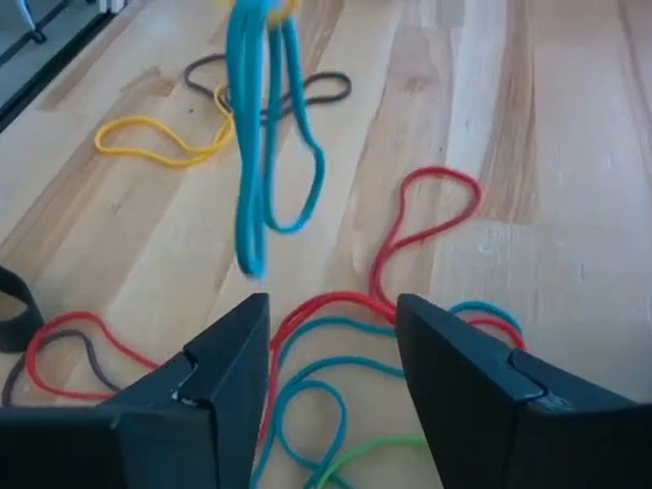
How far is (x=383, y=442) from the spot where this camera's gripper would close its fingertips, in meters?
0.066

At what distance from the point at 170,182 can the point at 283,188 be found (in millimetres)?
62

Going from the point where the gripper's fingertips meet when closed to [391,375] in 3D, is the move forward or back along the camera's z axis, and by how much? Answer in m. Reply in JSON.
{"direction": "forward", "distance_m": 0.055}

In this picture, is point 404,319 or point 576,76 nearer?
point 404,319

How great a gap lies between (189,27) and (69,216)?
19.0 centimetres

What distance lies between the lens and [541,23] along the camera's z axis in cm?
29.8

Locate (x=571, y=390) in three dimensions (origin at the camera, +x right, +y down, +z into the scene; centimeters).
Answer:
(3.5, 2.1, 6.5)

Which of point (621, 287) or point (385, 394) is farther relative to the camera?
point (621, 287)

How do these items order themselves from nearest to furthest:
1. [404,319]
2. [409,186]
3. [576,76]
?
[404,319], [409,186], [576,76]

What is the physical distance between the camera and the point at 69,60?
315 mm

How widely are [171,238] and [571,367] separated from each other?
0.175m

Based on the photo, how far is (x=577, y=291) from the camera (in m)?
0.181

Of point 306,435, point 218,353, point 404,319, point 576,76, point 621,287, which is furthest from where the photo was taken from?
point 576,76

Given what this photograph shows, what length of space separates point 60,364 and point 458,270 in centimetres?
16.9

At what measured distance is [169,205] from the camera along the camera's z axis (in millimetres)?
222

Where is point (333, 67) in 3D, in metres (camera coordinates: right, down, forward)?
(0.005, -0.115, 0.285)

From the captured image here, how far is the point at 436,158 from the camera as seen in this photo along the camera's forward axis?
230mm

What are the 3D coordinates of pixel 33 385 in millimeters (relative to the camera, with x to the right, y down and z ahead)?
(-117, 56, 169)

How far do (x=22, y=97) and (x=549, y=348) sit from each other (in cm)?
34.9

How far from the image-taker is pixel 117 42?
12.86 inches

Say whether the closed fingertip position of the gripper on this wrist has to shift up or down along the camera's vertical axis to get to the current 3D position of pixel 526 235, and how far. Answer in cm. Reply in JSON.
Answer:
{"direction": "up", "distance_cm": 2.2}

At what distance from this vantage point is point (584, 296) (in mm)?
179

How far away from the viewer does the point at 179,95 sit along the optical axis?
279mm

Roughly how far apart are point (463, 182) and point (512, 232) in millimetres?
35

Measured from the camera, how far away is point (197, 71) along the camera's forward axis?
0.967ft

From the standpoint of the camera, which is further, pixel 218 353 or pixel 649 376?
pixel 649 376

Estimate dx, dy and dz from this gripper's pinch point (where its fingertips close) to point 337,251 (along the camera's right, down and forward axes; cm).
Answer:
(0.1, -1.5, 9.0)
